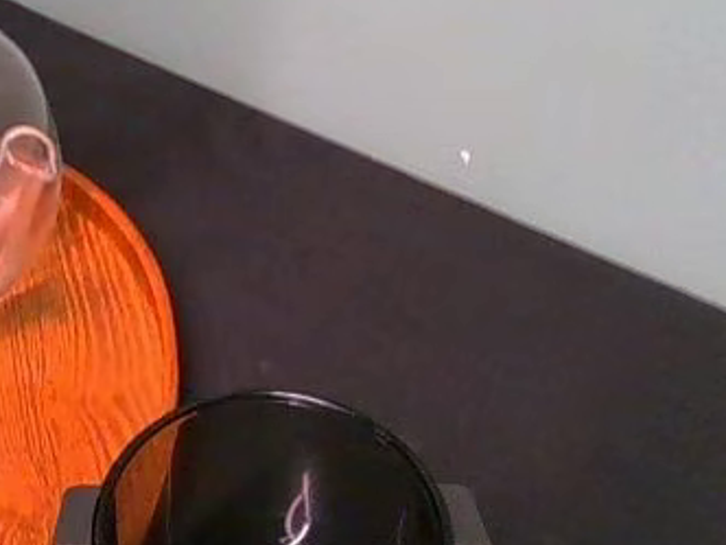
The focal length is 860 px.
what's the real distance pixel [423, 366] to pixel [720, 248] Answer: 0.126 m
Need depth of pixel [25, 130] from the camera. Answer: 0.217 m
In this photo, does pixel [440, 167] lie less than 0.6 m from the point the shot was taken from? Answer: yes
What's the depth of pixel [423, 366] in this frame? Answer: 0.295 m
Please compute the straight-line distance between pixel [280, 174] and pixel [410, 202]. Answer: 0.059 m
